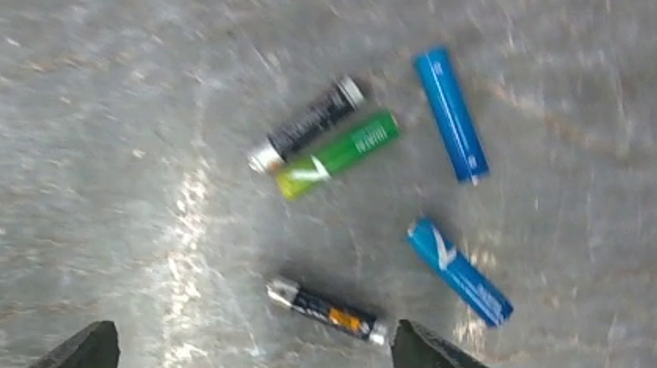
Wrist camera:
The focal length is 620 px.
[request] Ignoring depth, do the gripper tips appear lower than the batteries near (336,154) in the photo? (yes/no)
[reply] yes
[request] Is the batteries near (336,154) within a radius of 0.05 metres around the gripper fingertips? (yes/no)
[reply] no
